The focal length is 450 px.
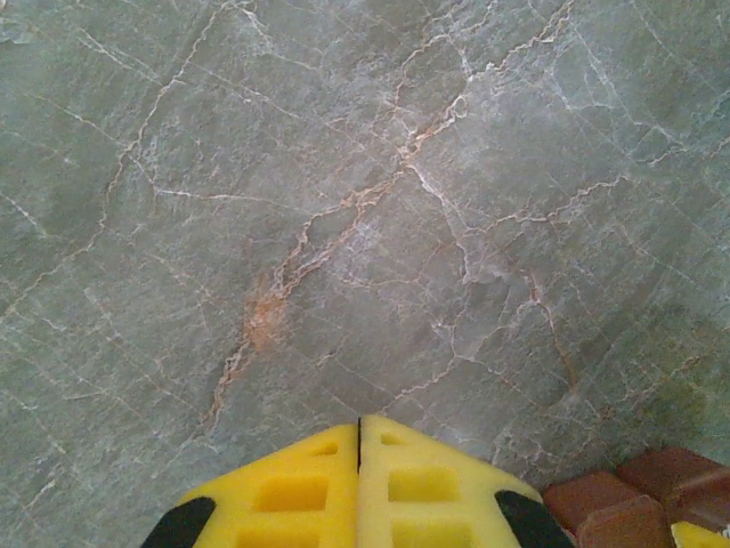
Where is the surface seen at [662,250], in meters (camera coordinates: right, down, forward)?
(0.103, -0.008, 0.151)

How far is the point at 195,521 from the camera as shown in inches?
2.23

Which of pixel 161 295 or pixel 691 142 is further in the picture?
pixel 691 142

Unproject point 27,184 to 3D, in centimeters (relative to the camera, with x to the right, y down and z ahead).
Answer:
(-8.6, -2.3, 11.5)

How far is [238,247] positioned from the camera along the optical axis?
0.12m

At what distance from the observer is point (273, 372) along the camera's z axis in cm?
12.8

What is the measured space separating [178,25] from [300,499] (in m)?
0.12

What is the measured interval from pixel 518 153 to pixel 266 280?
0.09 meters

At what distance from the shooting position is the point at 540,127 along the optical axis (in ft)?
0.46

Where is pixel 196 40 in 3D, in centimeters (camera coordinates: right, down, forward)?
(-4.4, -6.4, 12.1)

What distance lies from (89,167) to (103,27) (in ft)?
0.12

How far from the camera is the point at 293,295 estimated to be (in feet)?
0.42

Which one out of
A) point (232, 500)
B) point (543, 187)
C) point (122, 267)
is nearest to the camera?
point (232, 500)

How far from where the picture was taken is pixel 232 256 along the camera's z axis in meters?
0.12

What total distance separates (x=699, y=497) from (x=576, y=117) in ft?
0.39

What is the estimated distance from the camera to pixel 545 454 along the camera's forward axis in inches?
5.71

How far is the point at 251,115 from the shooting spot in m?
0.12

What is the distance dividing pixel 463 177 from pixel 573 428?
9.0 cm

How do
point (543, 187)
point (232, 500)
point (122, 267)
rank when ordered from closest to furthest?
1. point (232, 500)
2. point (122, 267)
3. point (543, 187)

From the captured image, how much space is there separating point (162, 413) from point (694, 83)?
0.20 meters

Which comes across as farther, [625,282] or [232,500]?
[625,282]

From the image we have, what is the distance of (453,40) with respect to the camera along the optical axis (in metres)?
0.14
